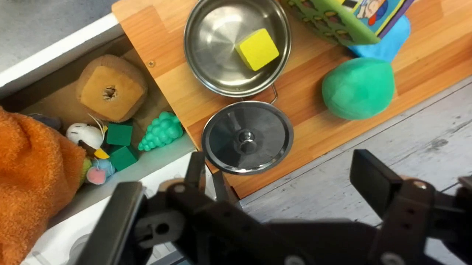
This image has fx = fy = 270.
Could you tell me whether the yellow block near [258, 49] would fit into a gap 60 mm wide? yes
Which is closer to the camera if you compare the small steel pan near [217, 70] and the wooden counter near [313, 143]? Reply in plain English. In the depth comparison of the small steel pan near [217, 70] and the wooden counter near [313, 143], the closer one is the small steel pan.
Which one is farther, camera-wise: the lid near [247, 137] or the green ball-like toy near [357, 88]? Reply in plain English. Of the lid near [247, 137] and the green ball-like toy near [357, 88], the one farther from the camera is the lid.
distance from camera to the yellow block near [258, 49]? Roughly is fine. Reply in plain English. The depth of the yellow block near [258, 49] is 252 mm.
